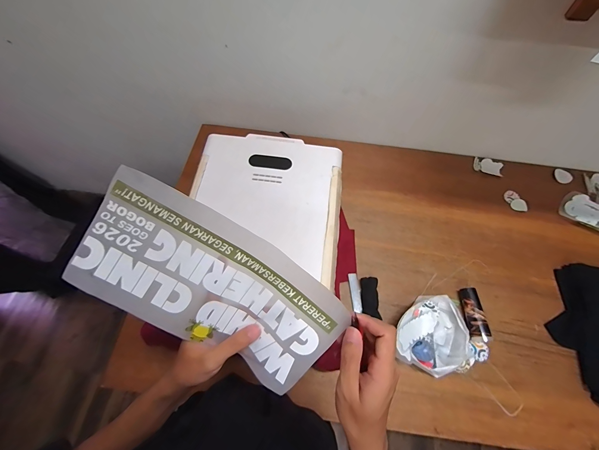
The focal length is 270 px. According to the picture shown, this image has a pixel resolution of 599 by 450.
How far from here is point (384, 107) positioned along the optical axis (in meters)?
0.994

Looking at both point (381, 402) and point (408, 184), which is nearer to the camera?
point (381, 402)

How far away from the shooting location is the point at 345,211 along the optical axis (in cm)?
89.0

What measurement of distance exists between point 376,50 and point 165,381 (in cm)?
101.6

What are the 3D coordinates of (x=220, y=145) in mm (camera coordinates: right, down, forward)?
(-232, -231, 784)

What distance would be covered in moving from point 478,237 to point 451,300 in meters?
0.271

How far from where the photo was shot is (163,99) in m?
1.317

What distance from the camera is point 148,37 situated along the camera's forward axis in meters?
1.043

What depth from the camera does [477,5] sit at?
733 mm

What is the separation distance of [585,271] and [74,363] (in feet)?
7.136

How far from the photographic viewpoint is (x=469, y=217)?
93.0 cm

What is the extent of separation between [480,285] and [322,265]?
1.736ft

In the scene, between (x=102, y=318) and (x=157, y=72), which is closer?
(x=157, y=72)

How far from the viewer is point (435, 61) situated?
0.864 metres

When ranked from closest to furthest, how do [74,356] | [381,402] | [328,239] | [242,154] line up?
1. [381,402]
2. [328,239]
3. [242,154]
4. [74,356]

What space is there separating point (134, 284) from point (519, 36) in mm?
1073

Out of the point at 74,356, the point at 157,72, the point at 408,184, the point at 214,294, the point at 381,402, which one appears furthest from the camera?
the point at 74,356

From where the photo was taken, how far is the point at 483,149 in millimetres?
1007

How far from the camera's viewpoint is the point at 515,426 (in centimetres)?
66.8

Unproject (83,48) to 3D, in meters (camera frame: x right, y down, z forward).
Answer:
(-0.805, -0.660, 0.999)

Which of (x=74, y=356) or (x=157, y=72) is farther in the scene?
(x=74, y=356)

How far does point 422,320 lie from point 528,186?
2.215ft

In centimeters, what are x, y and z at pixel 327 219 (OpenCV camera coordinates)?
(7.3, -1.5, 69.7)
